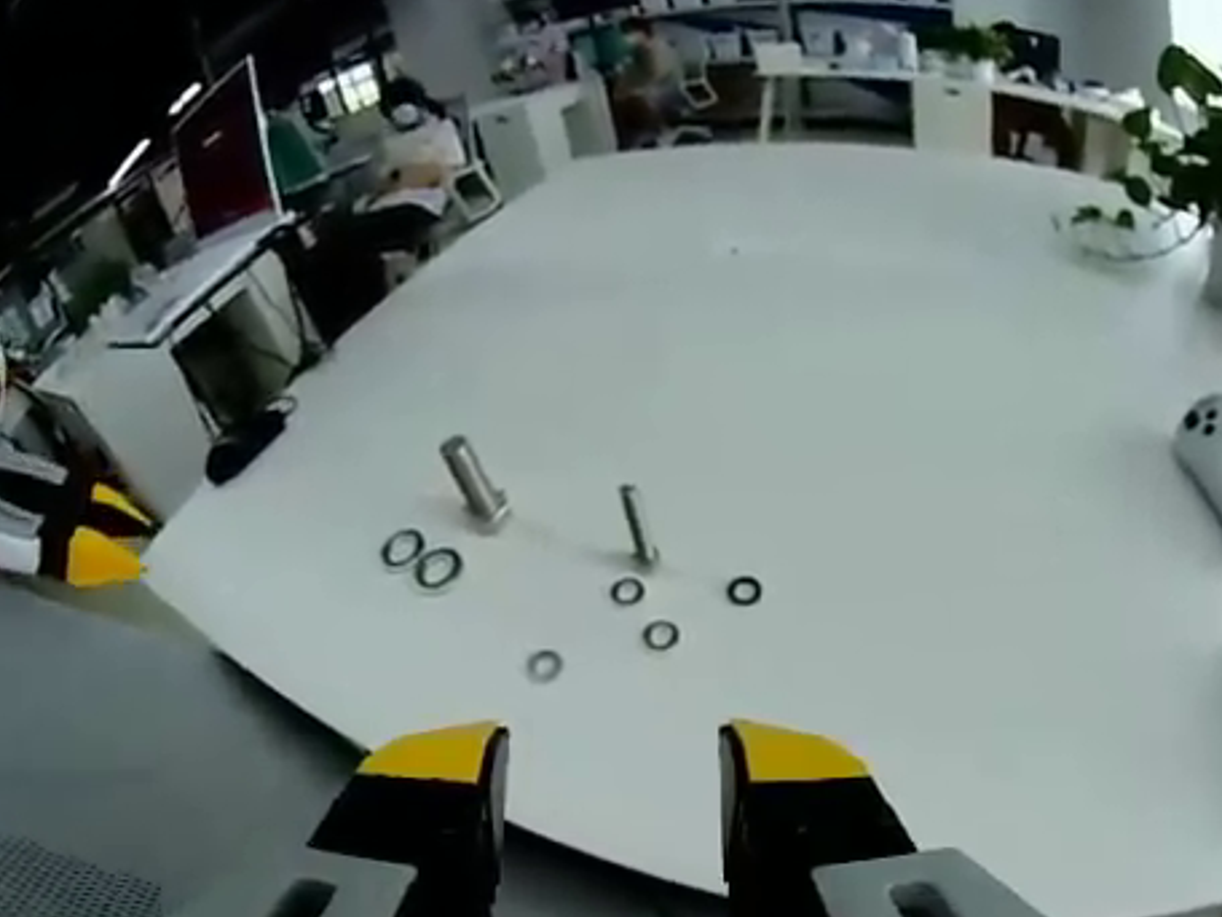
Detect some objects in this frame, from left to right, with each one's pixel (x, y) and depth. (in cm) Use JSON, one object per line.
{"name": "computer monitor", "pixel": [221, 146], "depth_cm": 59.0}
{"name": "metal bolt", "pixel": [486, 502], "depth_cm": 35.6}
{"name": "metal washer", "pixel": [663, 634], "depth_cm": 28.3}
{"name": "white storage bin", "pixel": [722, 46], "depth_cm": 376.0}
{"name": "white cabinet", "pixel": [949, 116], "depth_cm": 180.4}

